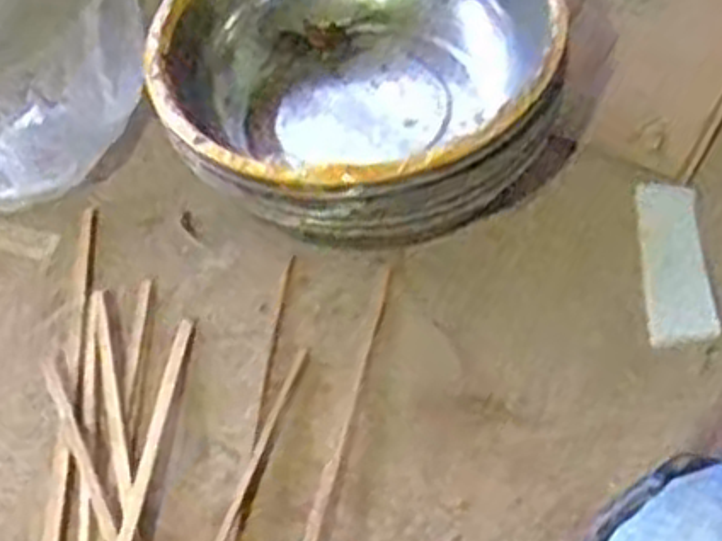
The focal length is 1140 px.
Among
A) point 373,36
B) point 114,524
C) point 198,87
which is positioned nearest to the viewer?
point 114,524

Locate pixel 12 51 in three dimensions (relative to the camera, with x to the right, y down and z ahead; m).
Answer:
(-0.375, -0.234, 1.235)

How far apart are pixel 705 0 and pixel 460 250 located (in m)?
0.405

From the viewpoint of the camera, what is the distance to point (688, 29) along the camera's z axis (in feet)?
4.113

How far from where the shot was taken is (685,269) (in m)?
1.103

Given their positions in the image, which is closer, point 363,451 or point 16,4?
point 363,451

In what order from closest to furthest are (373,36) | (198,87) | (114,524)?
(114,524), (198,87), (373,36)

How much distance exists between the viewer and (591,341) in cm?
106.4

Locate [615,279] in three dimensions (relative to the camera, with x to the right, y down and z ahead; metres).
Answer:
(0.242, 0.010, 1.104)

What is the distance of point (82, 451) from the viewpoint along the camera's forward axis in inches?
38.93

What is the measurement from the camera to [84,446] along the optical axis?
99.3cm

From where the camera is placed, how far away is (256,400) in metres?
1.035

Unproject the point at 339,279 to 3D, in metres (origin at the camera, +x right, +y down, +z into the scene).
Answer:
(-0.021, 0.010, 1.092)

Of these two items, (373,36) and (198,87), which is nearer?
(198,87)

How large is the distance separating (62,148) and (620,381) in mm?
564

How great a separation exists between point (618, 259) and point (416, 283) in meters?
0.197

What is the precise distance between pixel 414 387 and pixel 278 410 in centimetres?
12.5

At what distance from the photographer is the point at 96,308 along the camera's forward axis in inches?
42.23

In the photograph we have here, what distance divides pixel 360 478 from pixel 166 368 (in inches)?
8.38

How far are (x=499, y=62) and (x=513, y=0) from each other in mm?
57

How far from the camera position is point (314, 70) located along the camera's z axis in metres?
1.175

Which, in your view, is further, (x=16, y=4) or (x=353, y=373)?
(x=16, y=4)

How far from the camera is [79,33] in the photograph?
49.03 inches
